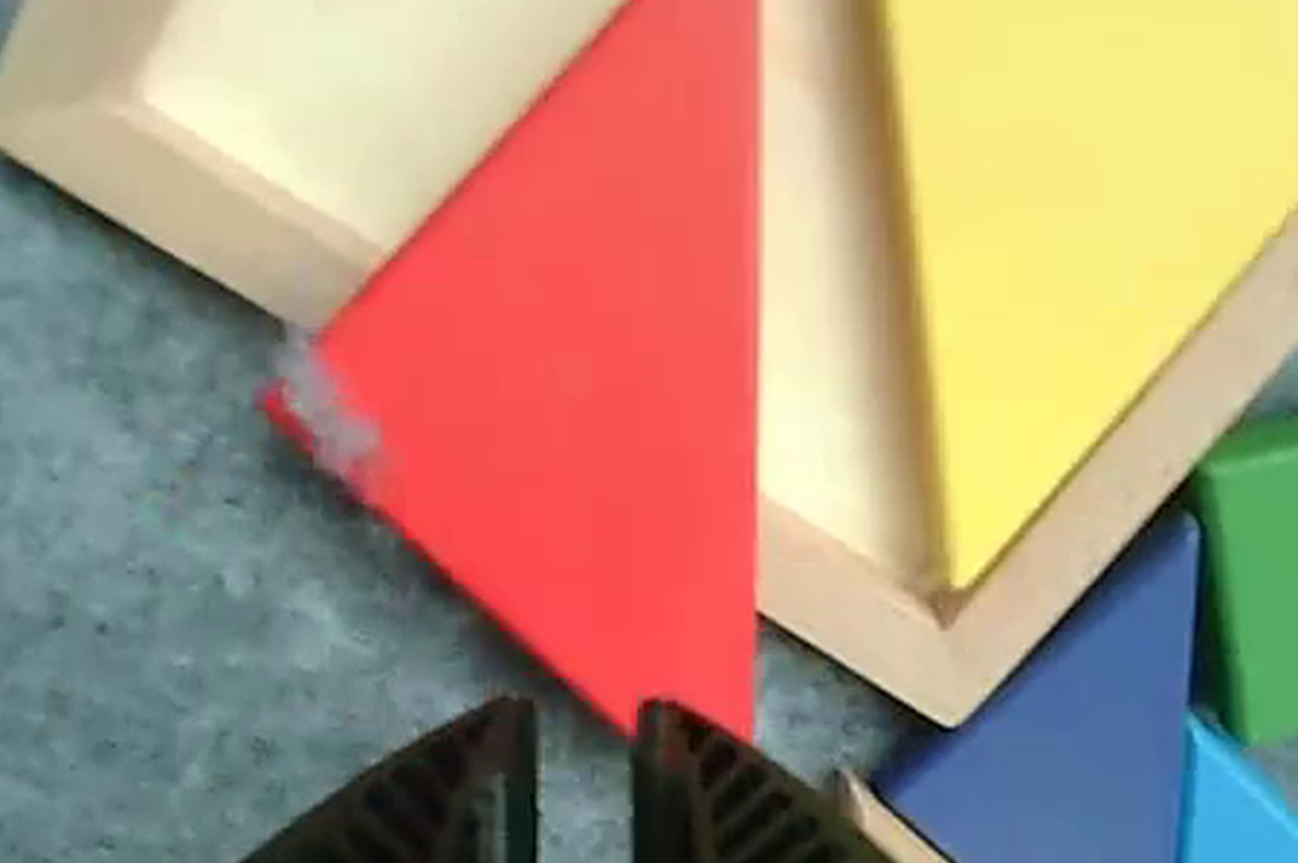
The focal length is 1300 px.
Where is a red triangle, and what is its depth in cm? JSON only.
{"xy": [549, 363], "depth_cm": 13.0}
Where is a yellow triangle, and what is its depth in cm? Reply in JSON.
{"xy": [1134, 56], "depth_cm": 12.1}
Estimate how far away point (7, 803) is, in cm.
15.8
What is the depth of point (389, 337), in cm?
12.7
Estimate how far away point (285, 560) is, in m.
0.15
